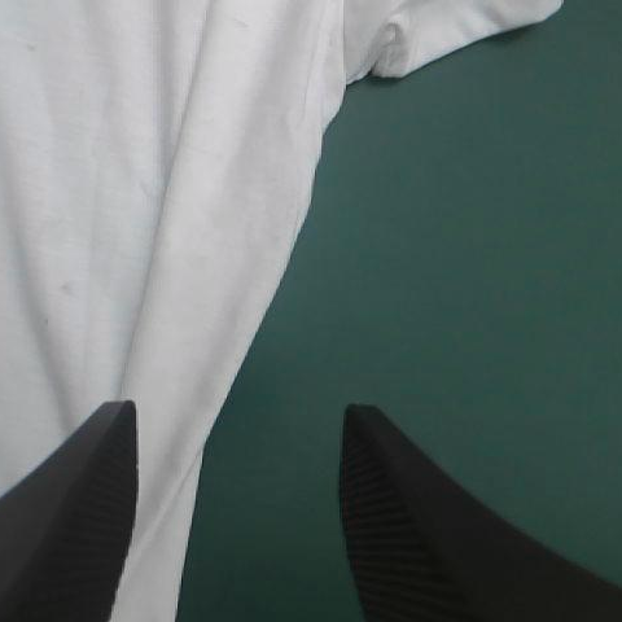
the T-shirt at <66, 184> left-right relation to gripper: left
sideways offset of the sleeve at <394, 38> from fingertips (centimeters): 6.4 to the right
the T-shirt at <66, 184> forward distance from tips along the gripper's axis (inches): 5.8
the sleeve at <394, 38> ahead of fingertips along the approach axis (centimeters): 17.9
